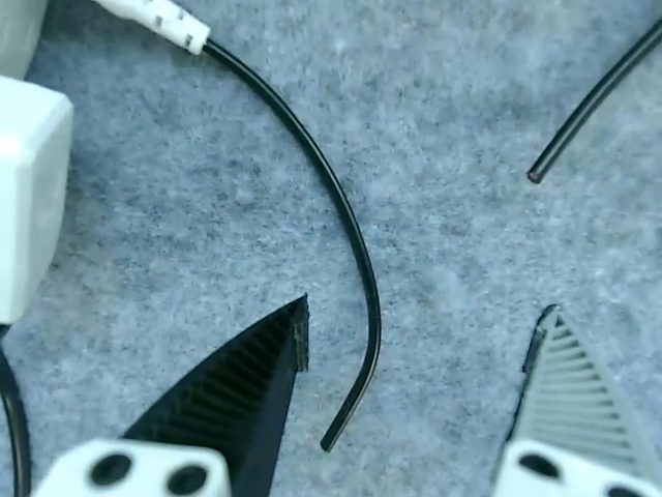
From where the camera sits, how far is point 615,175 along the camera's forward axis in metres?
0.124

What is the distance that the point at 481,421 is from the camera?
0.488 ft

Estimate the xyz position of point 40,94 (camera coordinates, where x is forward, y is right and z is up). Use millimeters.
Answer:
(93, -58, 31)

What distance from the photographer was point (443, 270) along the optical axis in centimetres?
13.3

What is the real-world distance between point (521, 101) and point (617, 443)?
0.081 meters

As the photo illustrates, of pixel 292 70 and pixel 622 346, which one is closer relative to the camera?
pixel 292 70

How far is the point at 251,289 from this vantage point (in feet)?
0.448

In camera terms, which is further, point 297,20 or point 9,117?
point 297,20

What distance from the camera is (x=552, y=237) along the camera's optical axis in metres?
0.129

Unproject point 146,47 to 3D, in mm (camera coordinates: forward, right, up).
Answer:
(117, -46, 50)

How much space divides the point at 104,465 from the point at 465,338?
10.1cm

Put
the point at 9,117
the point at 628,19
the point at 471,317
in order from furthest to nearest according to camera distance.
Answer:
the point at 471,317 > the point at 628,19 > the point at 9,117

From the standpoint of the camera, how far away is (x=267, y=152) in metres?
0.124

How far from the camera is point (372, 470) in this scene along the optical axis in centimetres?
15.6

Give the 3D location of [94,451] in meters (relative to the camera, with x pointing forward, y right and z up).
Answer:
(0.075, -0.038, -0.032)

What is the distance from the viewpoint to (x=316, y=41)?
0.378 ft

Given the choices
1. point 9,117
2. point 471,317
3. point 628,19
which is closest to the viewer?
point 9,117

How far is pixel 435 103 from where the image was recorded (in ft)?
0.390

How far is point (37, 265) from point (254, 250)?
0.052 metres

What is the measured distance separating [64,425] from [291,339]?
9.3 cm

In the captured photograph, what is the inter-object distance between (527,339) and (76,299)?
0.441 feet

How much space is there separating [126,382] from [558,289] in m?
0.133
